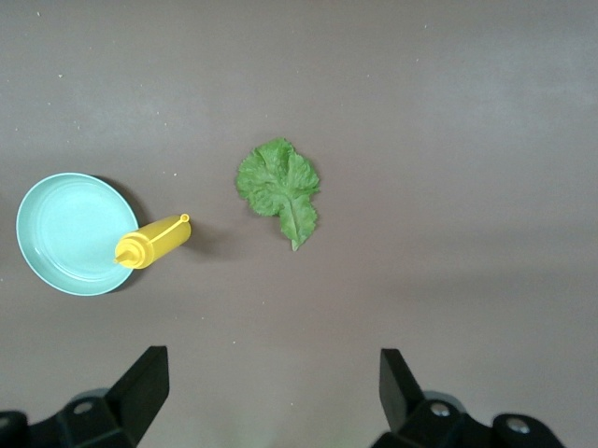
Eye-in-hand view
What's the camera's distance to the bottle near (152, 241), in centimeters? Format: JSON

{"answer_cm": 44.2}

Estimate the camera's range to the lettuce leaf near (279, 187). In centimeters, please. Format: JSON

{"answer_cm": 54.6}

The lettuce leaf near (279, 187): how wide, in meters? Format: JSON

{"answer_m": 0.145}

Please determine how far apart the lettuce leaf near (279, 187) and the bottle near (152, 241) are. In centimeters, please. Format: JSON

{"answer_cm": 19.8}

